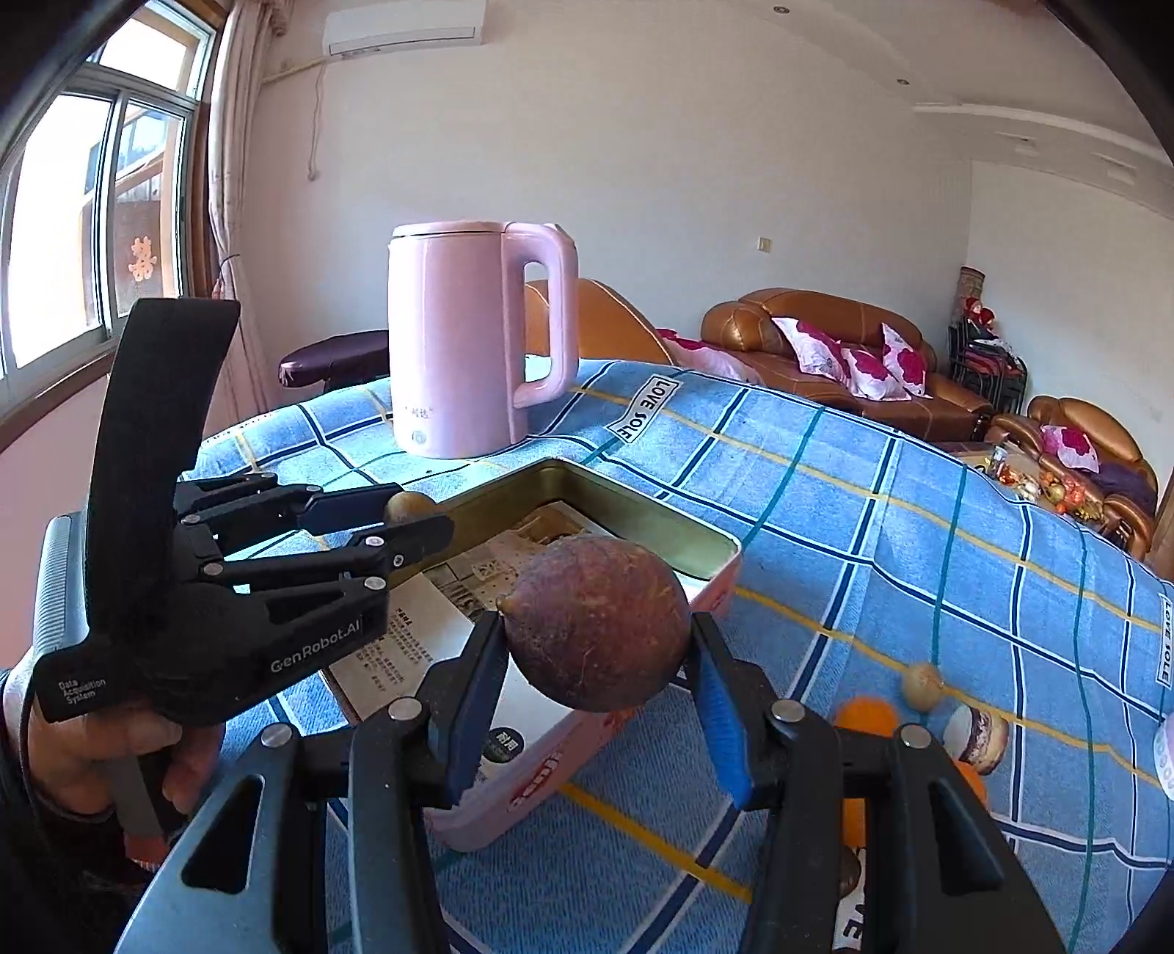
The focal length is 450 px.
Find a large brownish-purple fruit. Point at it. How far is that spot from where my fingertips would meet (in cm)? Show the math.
Where the fingertips would meet: at (595, 629), depth ≈ 12.9 cm
Large brownish-purple fruit: at (596, 614), depth ≈ 9.6 cm
Forward = object depth - fingertip depth = 9.6 - 12.9 = -3.3 cm
Right of the fingertips ≈ 0.0 cm
Down from the fingertips ≈ -1.3 cm
Total distance = √(forward² + right² + down²) = √((-3.3)² + 0.0² + (-1.3)²) = 3.5 cm
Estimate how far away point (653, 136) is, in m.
1.761
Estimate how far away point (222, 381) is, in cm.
143.9
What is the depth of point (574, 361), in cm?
38.1
